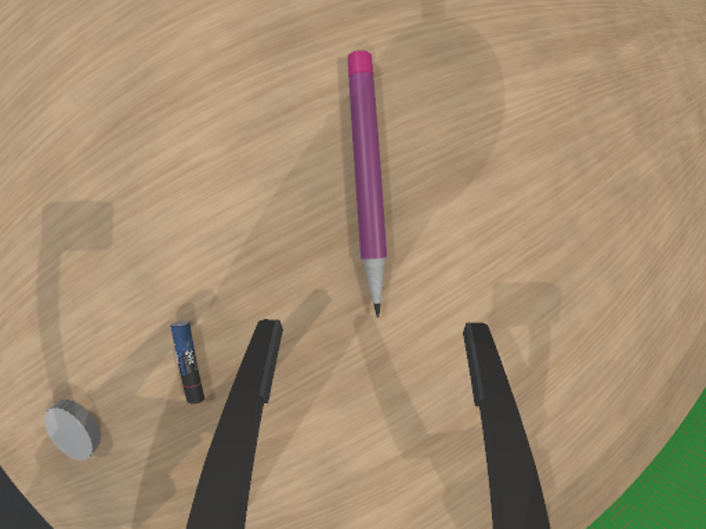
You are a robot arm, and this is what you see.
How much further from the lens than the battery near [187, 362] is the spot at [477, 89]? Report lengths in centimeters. about 2.5 cm
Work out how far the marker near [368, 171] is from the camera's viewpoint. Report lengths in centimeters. about 16.1 cm
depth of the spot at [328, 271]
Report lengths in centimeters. about 17.5 cm
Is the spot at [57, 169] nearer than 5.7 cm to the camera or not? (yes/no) no
